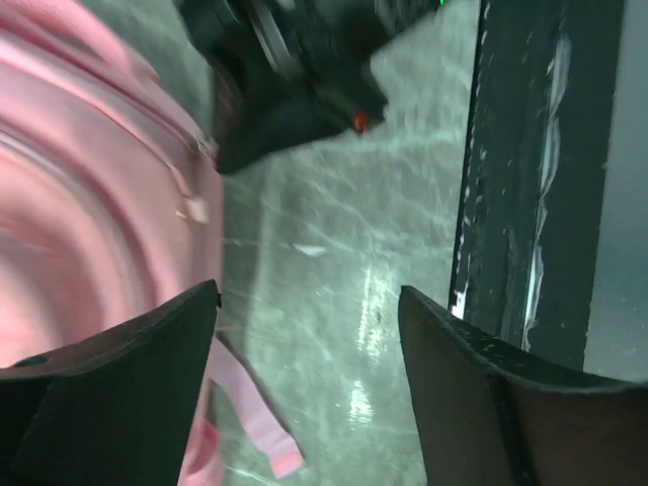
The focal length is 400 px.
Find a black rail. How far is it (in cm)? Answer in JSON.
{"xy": [527, 182], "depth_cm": 31.6}
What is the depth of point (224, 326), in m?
0.31
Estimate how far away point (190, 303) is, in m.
0.12
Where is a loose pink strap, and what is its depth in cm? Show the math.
Position in the image: (253, 420)
Endpoints: (237, 416), (263, 399)
Span in the image = √((263 - 237)² + (416 - 399)²) = 31 px
Real span ≈ 2.5 cm
Distance = focal length · real span / span in the image = 400 · 2.5 / 31 = 32.3 cm
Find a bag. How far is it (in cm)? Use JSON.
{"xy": [81, 203], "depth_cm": 16.2}
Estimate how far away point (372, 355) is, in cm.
31.8
